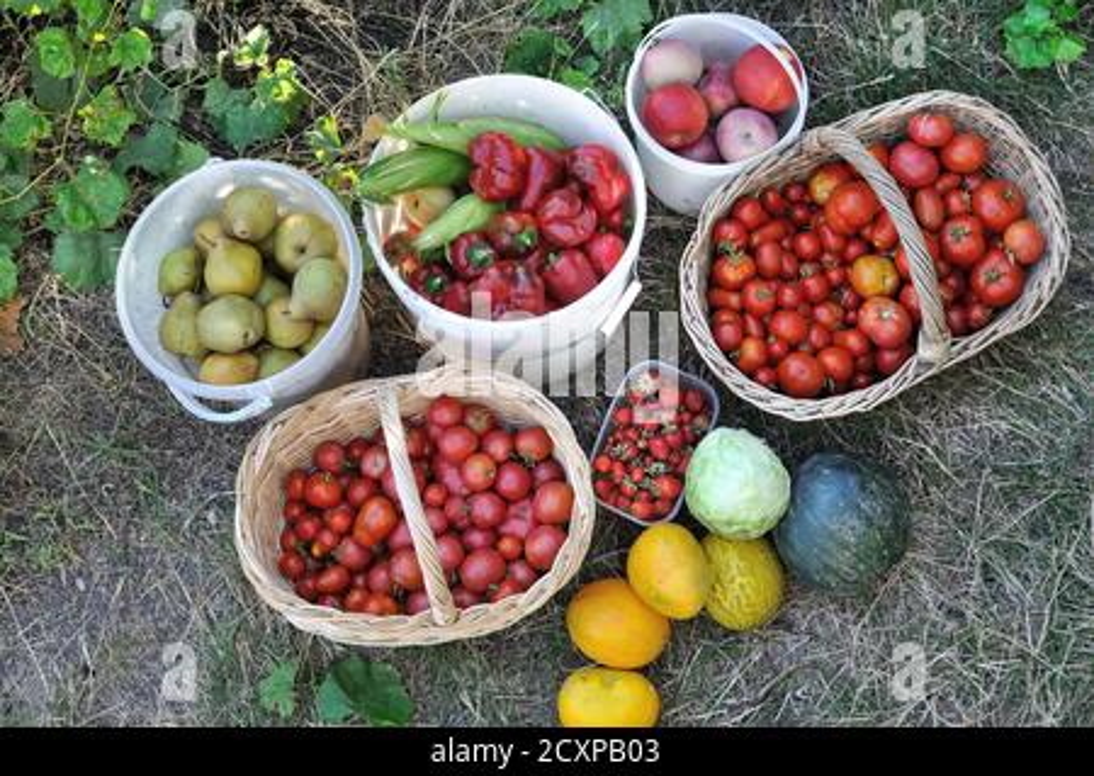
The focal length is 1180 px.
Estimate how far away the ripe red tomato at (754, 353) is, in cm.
236.0
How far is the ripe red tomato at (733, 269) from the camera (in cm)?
238.5
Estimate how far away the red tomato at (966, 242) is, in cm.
234.2
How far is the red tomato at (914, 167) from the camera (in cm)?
238.5
